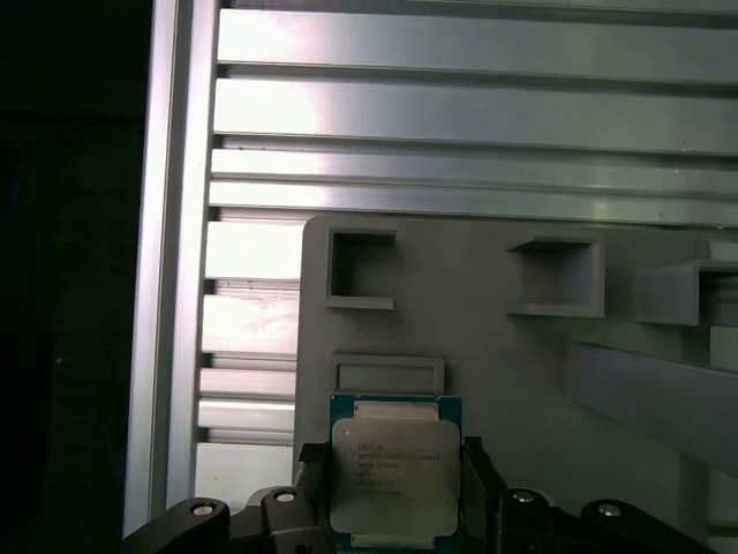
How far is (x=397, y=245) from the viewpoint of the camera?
9.54 inches

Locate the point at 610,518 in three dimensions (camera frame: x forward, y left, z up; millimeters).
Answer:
(107, -58, -56)

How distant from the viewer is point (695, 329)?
0.241m

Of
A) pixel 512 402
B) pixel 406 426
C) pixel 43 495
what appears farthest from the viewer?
pixel 43 495

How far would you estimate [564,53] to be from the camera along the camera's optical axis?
0.830 feet

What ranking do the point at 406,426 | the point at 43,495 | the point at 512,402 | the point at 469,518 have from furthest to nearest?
the point at 43,495 → the point at 512,402 → the point at 406,426 → the point at 469,518

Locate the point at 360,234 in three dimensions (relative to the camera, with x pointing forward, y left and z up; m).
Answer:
(0.214, 0.003, 0.022)

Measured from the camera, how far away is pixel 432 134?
25.2 centimetres

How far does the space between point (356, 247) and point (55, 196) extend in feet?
3.791

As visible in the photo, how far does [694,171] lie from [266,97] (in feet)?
0.790

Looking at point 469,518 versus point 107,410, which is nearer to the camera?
point 469,518

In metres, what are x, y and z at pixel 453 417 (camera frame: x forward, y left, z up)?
(0.161, -0.031, -0.048)

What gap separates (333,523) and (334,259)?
110mm

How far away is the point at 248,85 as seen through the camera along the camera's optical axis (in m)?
0.253

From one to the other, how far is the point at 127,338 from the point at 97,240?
0.248 metres

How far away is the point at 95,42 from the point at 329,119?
1185 millimetres

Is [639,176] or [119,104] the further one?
[119,104]

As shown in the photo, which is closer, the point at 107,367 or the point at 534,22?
the point at 534,22

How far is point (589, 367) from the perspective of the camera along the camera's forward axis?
0.717ft

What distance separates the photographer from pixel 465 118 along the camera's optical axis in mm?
252

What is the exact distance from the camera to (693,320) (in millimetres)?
200

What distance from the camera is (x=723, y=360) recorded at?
0.246 meters

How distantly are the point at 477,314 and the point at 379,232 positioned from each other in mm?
73
